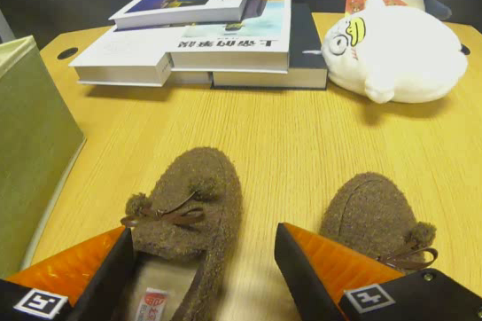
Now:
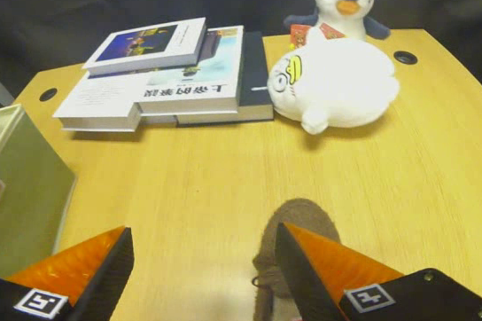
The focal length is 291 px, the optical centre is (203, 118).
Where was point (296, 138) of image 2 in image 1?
[352, 111]
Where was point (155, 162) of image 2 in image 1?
[183, 126]
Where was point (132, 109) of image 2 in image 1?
[162, 60]
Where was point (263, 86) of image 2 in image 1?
[316, 50]
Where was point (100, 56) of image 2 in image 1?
[131, 8]
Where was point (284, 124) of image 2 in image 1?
[338, 95]
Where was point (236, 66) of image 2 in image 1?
[286, 25]
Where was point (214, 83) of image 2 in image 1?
[263, 38]
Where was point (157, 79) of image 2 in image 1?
[194, 32]
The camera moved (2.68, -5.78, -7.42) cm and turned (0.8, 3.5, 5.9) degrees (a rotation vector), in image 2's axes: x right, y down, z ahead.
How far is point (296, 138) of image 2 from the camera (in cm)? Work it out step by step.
Same point in image 1: (352, 111)
Lens distortion: too large to triangulate
Estimated depth ≈ 40.9 cm
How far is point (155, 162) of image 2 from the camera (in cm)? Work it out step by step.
Same point in image 1: (183, 126)
Lens distortion: too large to triangulate
Estimated depth ≈ 43.2 cm
